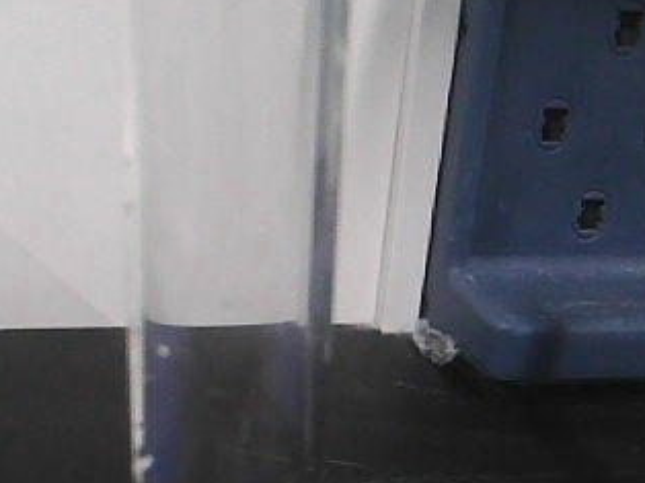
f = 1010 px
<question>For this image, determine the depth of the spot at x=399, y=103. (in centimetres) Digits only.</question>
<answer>62.5</answer>
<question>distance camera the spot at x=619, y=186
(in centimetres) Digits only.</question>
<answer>63.8</answer>
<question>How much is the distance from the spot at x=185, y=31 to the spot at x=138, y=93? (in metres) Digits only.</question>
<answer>0.007</answer>
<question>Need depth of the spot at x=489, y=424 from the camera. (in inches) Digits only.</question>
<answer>21.8</answer>
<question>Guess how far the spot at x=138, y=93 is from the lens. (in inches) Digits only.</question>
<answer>3.3</answer>
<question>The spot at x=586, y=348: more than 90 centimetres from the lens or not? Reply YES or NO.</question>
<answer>NO</answer>
